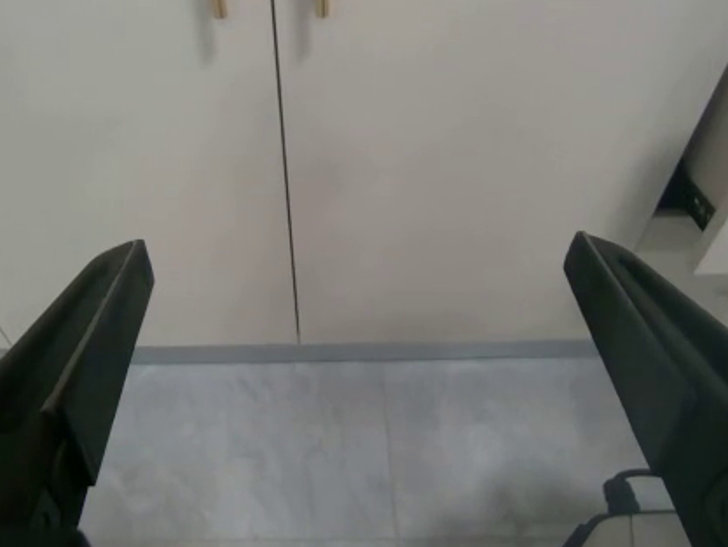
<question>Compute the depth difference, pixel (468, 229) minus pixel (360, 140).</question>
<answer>roughly 3.7 in</answer>
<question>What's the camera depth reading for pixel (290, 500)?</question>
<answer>roughly 28.3 in</answer>
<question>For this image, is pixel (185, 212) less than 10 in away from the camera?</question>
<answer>nope</answer>
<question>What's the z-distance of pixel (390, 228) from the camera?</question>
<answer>roughly 25.0 in</answer>
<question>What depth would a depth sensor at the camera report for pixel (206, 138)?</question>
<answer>roughly 21.1 in</answer>
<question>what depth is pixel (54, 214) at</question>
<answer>roughly 22.9 in</answer>
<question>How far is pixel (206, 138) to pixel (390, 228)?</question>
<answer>roughly 8.6 in</answer>
